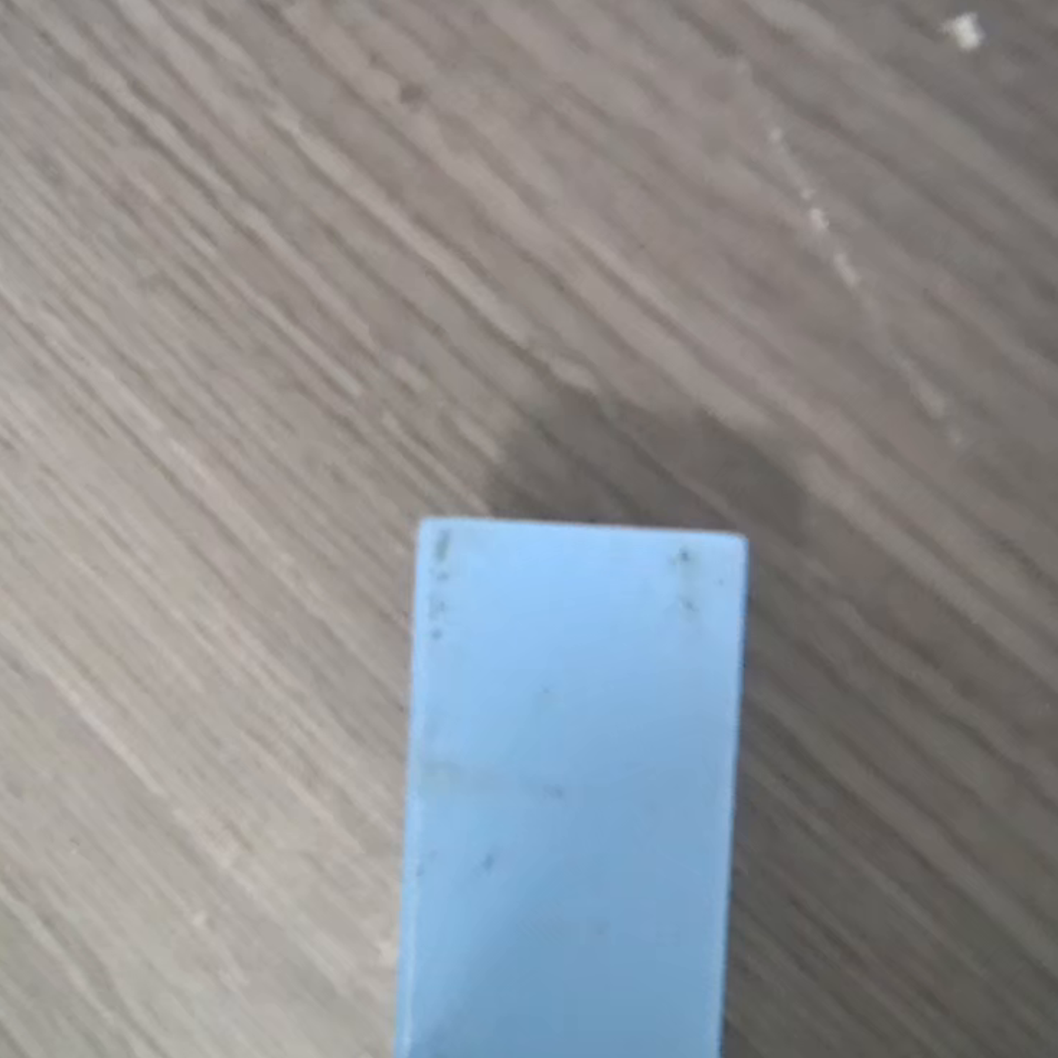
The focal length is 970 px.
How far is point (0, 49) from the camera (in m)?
0.123
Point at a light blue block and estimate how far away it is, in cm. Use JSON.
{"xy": [575, 682], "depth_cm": 8.0}
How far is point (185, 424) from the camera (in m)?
0.117
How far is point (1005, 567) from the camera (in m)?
0.095
